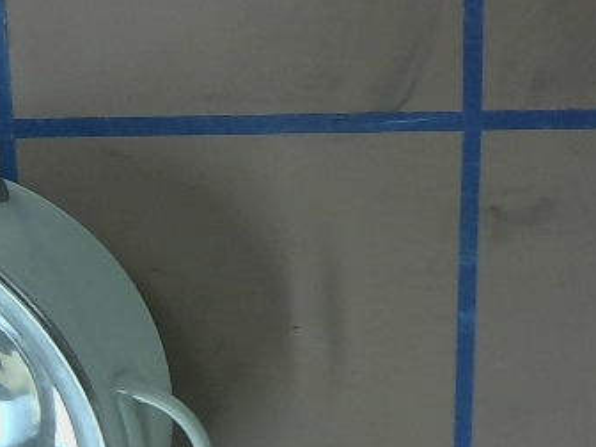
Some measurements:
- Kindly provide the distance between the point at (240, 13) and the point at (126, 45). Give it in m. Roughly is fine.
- about 0.06 meters
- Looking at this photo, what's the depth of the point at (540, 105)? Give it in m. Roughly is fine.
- about 0.42 meters
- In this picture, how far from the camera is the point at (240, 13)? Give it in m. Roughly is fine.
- about 0.42 meters
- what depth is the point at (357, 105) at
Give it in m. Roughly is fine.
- about 0.43 meters
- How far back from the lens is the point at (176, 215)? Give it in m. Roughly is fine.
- about 0.43 meters
